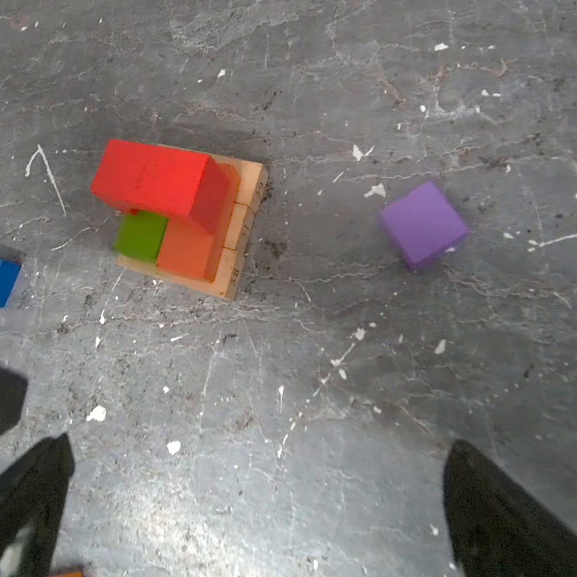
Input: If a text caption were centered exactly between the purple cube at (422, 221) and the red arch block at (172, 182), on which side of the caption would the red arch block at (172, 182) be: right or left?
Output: Left
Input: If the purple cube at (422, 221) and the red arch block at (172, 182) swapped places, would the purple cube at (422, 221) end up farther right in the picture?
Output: No
